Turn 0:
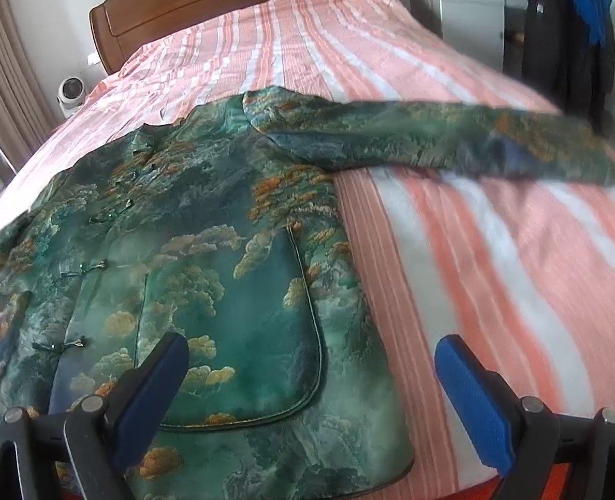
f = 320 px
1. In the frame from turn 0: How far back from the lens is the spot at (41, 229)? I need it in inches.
13.7 in
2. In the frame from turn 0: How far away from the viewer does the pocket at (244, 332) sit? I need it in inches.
7.7 in
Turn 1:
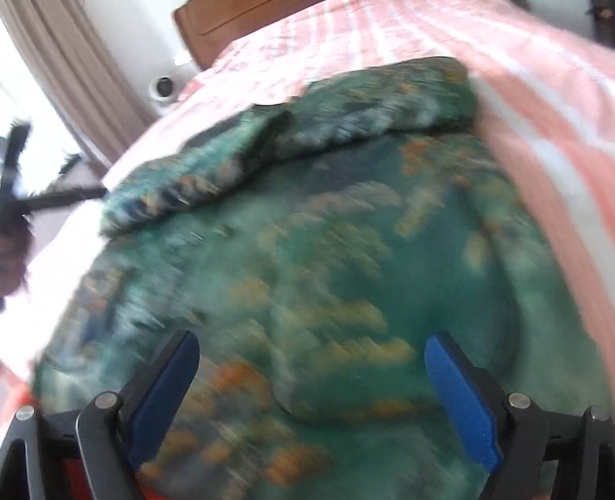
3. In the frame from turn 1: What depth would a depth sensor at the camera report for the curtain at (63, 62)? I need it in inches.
57.4 in
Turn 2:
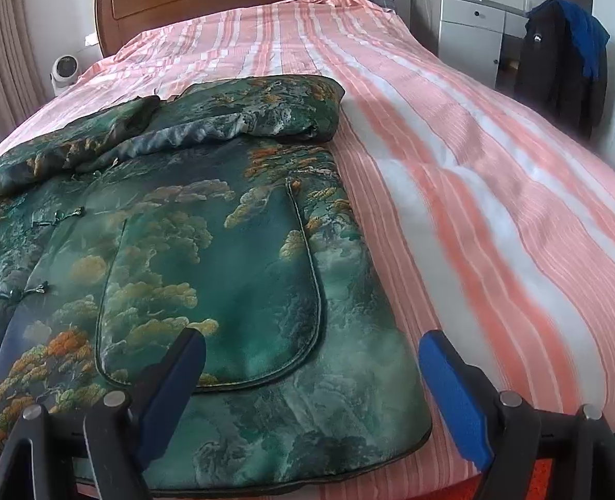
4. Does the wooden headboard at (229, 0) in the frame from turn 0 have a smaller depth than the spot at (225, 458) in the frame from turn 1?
Nope
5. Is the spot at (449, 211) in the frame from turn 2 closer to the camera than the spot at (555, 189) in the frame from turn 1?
Nope
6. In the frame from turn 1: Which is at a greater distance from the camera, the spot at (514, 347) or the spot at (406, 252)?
The spot at (406, 252)
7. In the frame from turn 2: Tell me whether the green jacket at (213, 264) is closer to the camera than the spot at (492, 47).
Yep
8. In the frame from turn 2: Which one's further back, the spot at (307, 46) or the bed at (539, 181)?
The spot at (307, 46)
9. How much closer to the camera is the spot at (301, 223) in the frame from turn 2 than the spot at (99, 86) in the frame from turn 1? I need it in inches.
61.8 in
